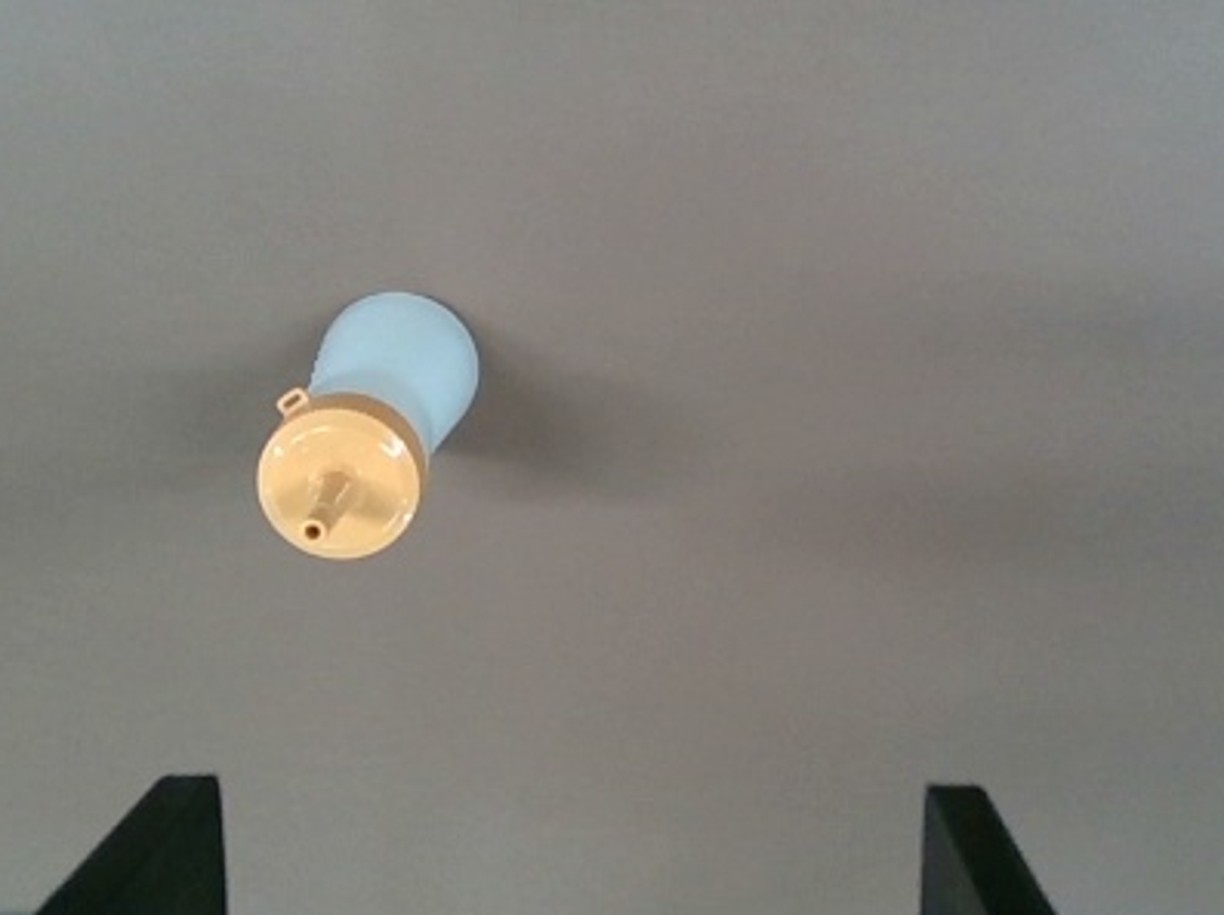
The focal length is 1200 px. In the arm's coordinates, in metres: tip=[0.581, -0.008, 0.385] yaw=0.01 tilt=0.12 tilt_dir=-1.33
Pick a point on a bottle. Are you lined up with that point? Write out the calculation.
Bottle: pixel (362, 442)
Where the gripper would land: (604, 313)
Error right in the image ≈ -0.077 m
Error up in the image ≈ -0.012 m
Image right, in the arm's axes = (cos(yaw), sin(yaw)) = (cos(0.01), sin(0.01)) = (1.000, 0.010)
Image up, in the arm's axes = (-sin(yaw), cos(yaw)) = (-0.010, 1.000)
Move = error right * image right + error up * image up = -0.077 * (1.000, 0.010) + (-0.012) * (-0.010, 1.000) = (-0.077, -0.013) m
New position = tip + move = (0.581, -0.008) + (-0.077, -0.013) = (0.504, -0.021) m
Distance to move = sqrt((-0.077)^2 + (-0.013)^2) = 0.078 m
Lined up (within 0.02 m)? 0.078 >= 0.02, so no
